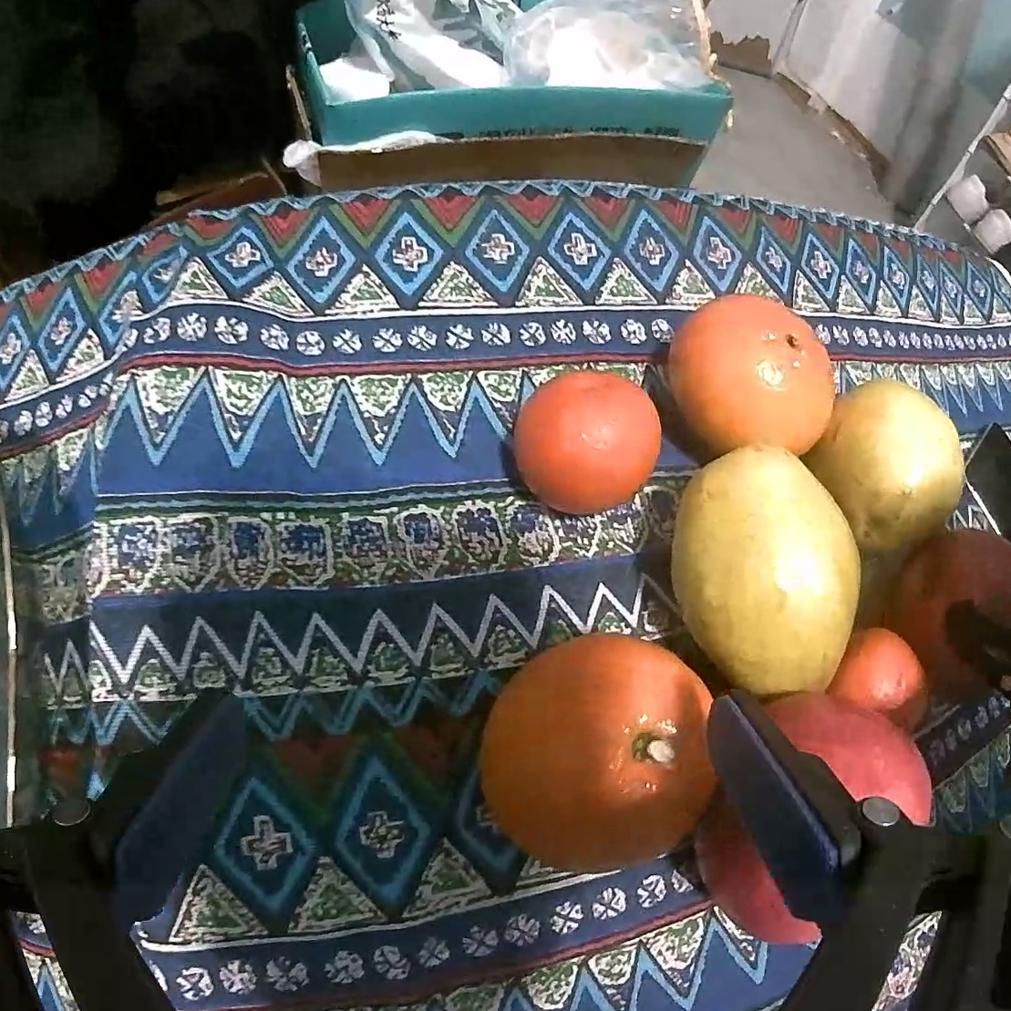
the small orange fruit @ x=586, y=436 how wide
(in cm)
Something like 4.5 cm.
From where this photo was taken, how far away is the small orange fruit @ x=586, y=436? (in cm)
About 15.6 cm from the camera.
